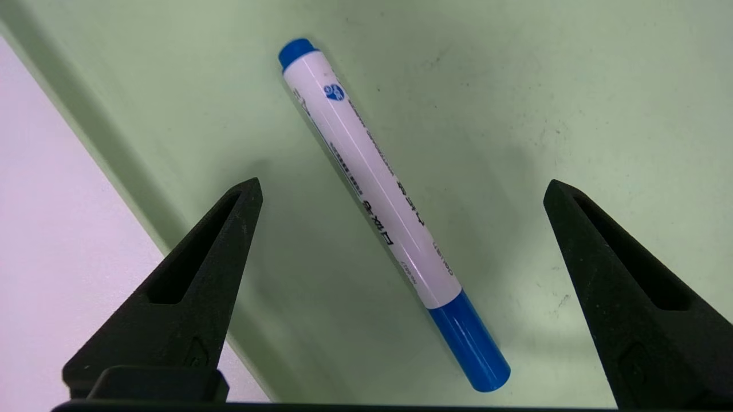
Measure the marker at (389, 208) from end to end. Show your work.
Actual size ≈ 14.5 cm
Opposite edges: (289, 42), (498, 387)
Size in the image = √((498 − 289)² + (387 − 42)²) = 403 px
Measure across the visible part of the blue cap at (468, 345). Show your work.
Actual size ≈ 1.5 cm
Opposite edges: (454, 354), (488, 334)
Size in the image = √((488 − 454)² + (354 − 334)²) = 39 px
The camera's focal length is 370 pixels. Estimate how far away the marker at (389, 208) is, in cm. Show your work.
Depth = focal length × actual size ÷ size in the image = 370 × 14.5 ÷ 403 = 13.3 cm
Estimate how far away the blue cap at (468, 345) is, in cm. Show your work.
Depth = focal length × actual size ÷ size in the image = 370 × 1.5 ÷ 39 = 14.2 cm
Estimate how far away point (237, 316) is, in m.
0.139
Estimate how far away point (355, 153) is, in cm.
12.8
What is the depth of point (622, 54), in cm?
15.4
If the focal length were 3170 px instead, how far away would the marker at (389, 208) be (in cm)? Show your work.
Depth = focal length × actual size ÷ size in the image = 3170 × 14.5 ÷ 403 = 114.1 cm
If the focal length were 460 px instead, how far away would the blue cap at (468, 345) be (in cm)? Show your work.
Depth = focal length × actual size ÷ size in the image = 460 × 1.5 ÷ 39 = 17.7 cm
